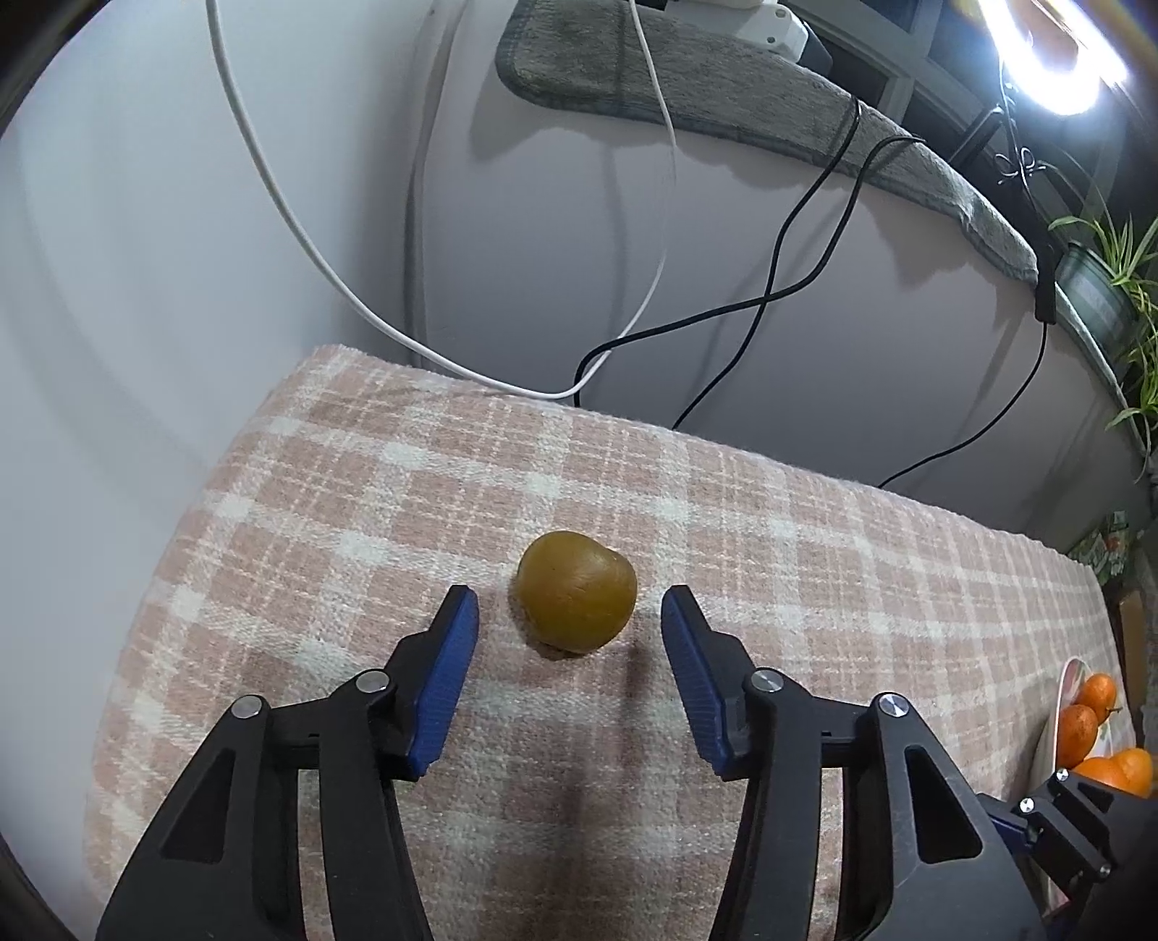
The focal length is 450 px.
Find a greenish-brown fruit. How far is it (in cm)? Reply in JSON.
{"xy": [575, 601], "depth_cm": 10.7}
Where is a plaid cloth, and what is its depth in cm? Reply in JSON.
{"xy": [833, 580], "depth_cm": 15.4}
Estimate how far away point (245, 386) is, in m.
0.143
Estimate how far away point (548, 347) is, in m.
0.333
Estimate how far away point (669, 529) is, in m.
0.156
